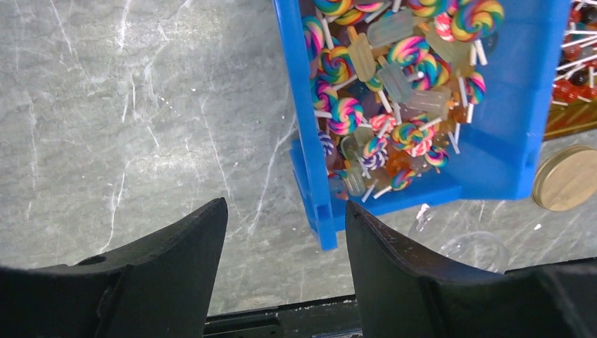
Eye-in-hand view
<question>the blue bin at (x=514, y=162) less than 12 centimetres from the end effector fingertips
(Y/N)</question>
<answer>N</answer>
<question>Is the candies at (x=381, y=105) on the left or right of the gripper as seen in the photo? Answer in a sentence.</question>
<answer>The candies at (x=381, y=105) lies to the gripper's right.</answer>
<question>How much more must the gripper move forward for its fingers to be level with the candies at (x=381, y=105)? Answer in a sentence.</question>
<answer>In the pointing direction, the distance still to close between the jaws and the candies at (x=381, y=105) is 9.5 centimetres.</answer>
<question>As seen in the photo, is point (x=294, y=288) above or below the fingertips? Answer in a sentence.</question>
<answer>In the photo, point (x=294, y=288) is below the fingertips.</answer>
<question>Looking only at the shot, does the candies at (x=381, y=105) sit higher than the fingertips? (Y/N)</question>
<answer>Y.</answer>
